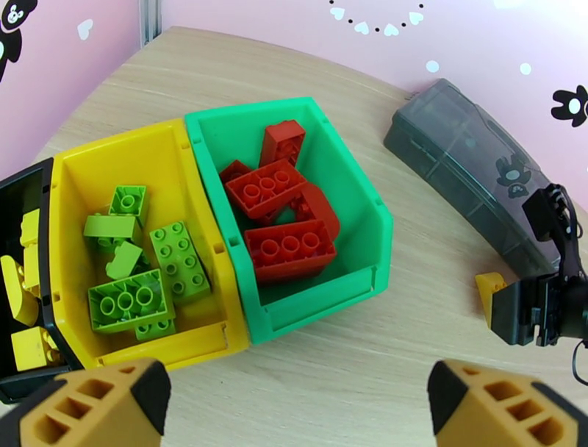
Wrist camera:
**To get the tool pointing straight at the yellow bin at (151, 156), which way do I go and by how much, in centimeters?**
Left 12.4 cm and up 3.0 cm.

**What forward distance along the tool axis separates the fingertips from the yellow bin, in centimeters?**
Approx. 18.1 cm.

